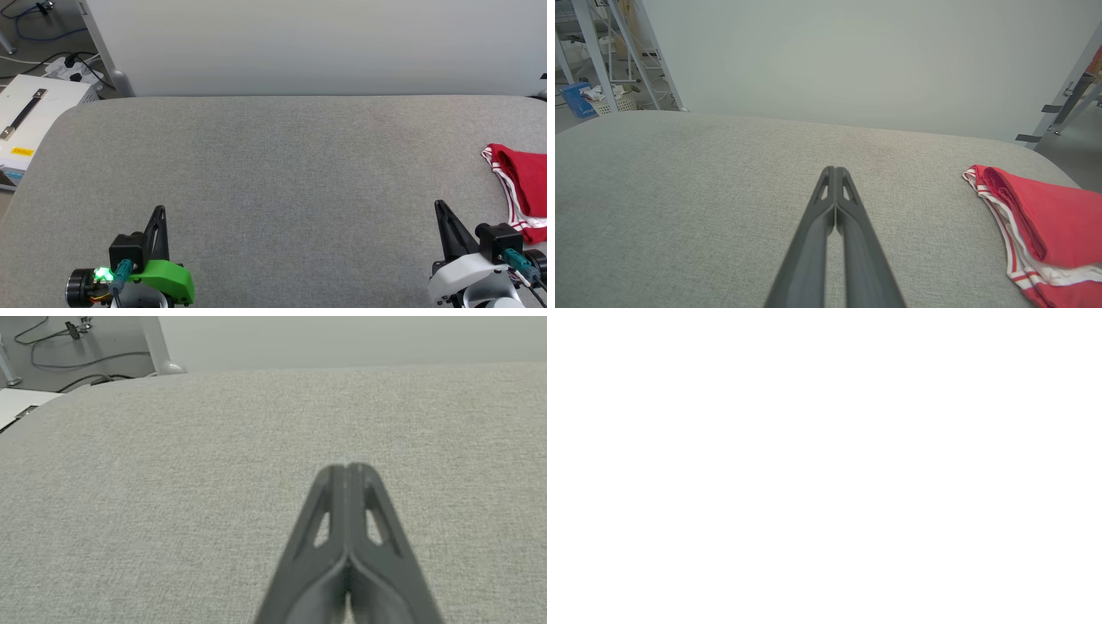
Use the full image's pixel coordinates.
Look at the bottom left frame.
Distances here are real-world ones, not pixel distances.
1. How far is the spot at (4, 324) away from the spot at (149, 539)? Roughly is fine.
170 centimetres
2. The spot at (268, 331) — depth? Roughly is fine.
70 centimetres
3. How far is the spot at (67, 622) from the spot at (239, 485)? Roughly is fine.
12 centimetres
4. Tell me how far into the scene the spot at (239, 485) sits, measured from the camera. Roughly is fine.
33 centimetres
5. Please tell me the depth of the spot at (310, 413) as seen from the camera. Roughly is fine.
39 centimetres
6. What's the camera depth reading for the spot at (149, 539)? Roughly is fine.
31 centimetres
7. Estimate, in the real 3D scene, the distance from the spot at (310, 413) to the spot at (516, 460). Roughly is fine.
15 centimetres
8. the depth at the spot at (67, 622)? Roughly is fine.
27 centimetres
